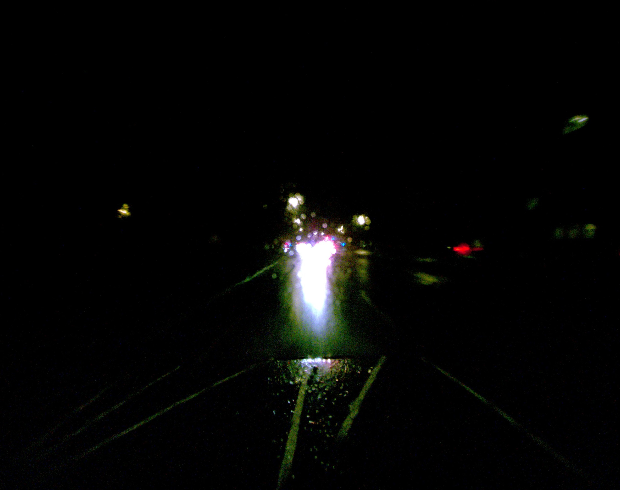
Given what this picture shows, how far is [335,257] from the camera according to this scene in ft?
87.7

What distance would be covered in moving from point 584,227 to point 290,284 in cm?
3229

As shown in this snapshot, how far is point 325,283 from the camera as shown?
943 cm

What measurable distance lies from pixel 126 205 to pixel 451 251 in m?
25.8

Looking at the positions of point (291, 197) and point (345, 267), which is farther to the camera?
point (291, 197)

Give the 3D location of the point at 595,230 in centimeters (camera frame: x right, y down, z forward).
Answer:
(2800, -166, 2143)

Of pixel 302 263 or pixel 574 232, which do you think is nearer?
pixel 302 263

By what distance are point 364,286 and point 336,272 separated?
4346mm

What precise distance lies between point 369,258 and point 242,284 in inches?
581

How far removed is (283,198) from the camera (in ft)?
63.5

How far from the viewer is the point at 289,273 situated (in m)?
13.5

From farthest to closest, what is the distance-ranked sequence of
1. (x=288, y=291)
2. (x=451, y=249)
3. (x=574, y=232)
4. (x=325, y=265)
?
(x=574, y=232), (x=451, y=249), (x=325, y=265), (x=288, y=291)

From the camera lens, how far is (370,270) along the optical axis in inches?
530

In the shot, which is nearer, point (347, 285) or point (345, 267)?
point (347, 285)

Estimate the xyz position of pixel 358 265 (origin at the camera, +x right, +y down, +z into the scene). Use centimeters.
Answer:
(367, 138, 1690)

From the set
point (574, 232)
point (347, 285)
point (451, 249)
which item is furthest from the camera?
point (574, 232)

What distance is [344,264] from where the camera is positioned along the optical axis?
705 inches

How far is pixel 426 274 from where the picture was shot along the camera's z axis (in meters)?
10.9

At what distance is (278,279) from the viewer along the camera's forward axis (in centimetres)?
1117

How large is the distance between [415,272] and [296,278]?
640cm

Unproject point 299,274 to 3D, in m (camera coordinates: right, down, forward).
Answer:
(-0.66, 1.58, 12.62)

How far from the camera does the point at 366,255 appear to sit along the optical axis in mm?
25161

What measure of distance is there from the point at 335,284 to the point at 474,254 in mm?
12950
